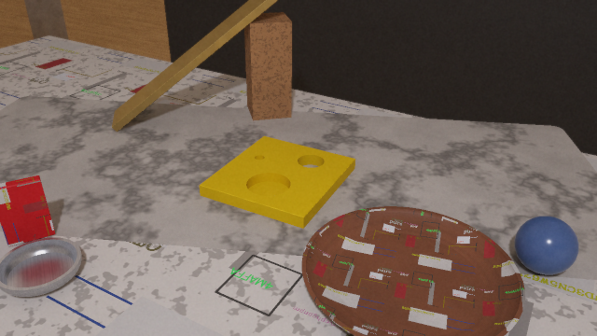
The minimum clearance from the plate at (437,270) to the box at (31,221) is 19.5 cm.
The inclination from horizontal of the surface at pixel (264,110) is 90°.
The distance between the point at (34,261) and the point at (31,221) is 3.4 cm.
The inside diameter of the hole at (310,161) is 2.5 cm.
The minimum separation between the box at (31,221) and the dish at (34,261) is 1.7 cm.
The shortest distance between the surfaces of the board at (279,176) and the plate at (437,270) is 1.9 cm.
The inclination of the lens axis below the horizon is 30°.
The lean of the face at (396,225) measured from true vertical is 71°.
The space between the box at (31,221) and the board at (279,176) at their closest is 11.8 cm.
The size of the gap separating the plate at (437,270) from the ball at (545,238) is 0.6 cm.
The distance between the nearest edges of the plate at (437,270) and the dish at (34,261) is 15.4 cm.
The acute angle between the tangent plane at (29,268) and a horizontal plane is 0°.
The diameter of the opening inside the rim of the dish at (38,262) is 5.0 cm.
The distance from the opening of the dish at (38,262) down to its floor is 0.9 cm.
